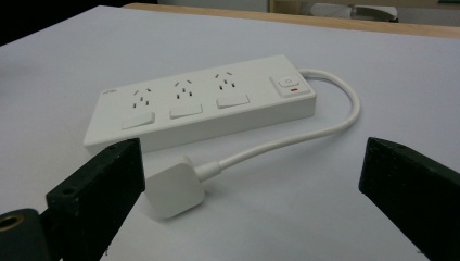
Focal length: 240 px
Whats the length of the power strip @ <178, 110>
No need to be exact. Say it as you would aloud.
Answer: twenty-one centimetres
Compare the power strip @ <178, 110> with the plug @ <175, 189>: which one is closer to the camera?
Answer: the plug
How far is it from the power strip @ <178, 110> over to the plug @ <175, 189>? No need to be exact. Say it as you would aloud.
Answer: eight centimetres
